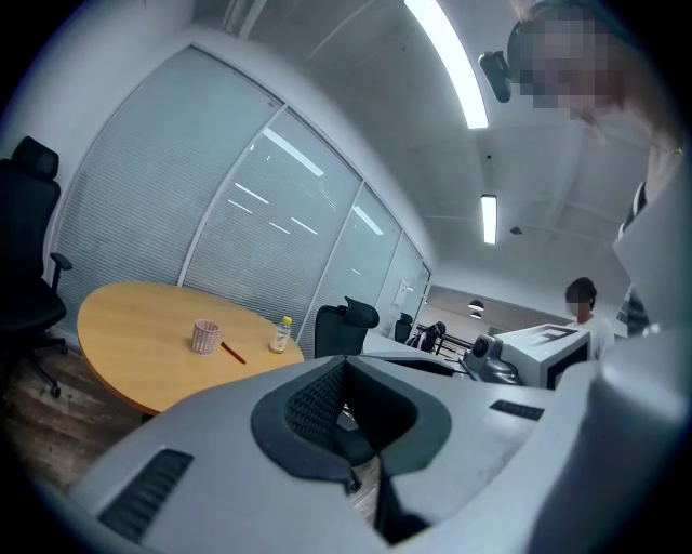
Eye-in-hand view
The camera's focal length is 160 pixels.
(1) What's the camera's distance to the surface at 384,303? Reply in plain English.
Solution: From the viewpoint of this photo, the surface at 384,303 is 8.3 feet away.
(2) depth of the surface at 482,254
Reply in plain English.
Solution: The image puts the surface at 482,254 at a depth of 11.1 feet.
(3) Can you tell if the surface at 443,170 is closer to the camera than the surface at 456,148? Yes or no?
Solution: No.
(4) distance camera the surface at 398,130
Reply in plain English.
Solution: Along the camera's viewing axis, the surface at 398,130 is 5.9 feet out.
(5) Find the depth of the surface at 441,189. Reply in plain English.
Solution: Measured from the camera, the surface at 441,189 is 8.5 feet away.
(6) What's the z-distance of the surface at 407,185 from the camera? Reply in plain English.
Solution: Looking through the camera, the surface at 407,185 is about 7.5 feet away.
